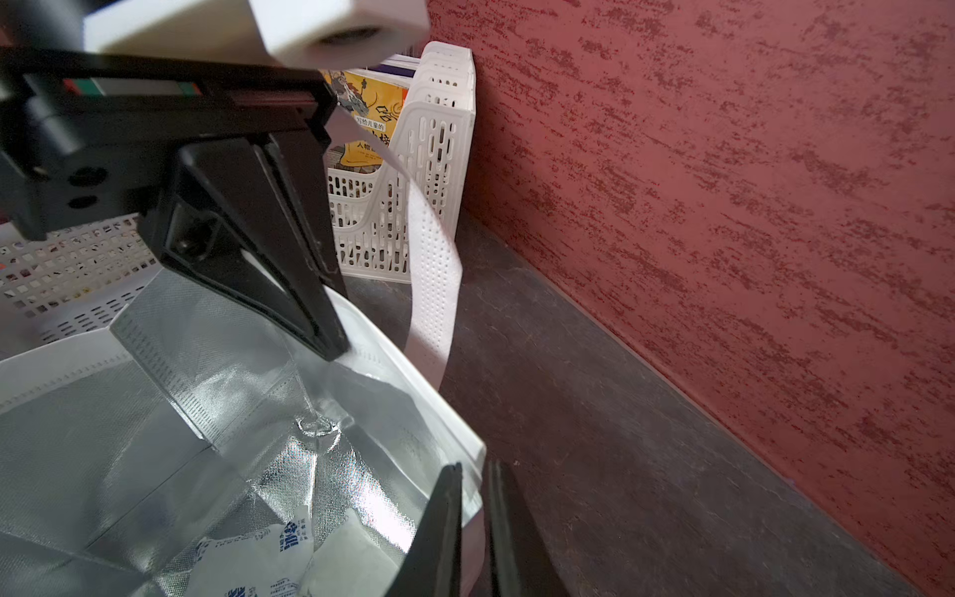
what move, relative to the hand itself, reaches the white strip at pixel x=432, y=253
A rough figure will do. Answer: Left 1 inch, up 2 inches and forward 3 inches.
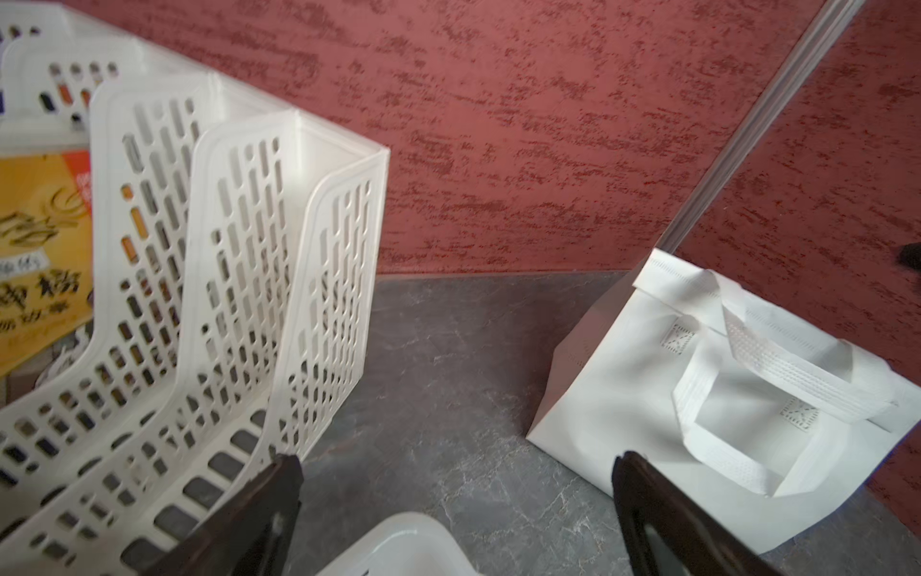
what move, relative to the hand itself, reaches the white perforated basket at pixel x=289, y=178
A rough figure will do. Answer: Left 5 inches, up 2 inches and forward 8 inches.
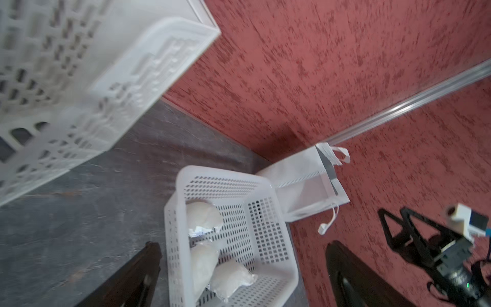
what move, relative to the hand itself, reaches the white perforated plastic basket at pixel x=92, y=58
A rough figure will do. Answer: Left 7 inches, up 4 inches and forward 7 inches.
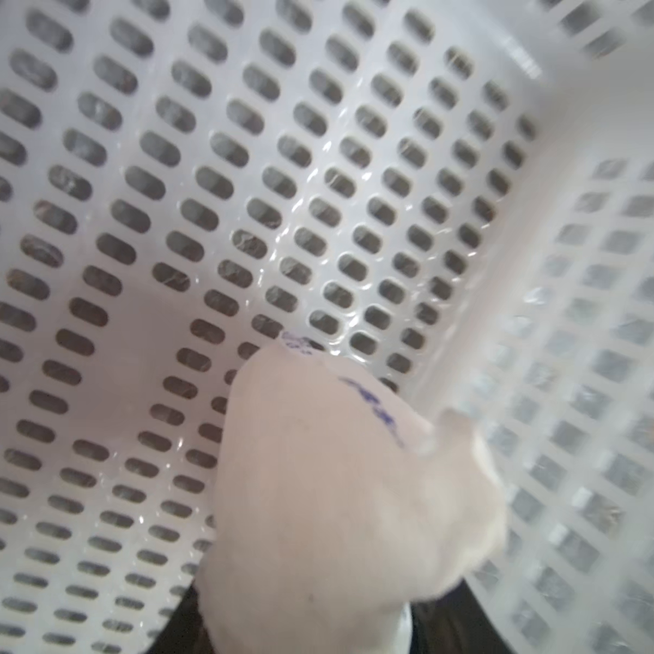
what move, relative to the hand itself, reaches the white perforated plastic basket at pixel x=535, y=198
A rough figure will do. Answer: Right 3 inches, up 3 inches and forward 3 inches.
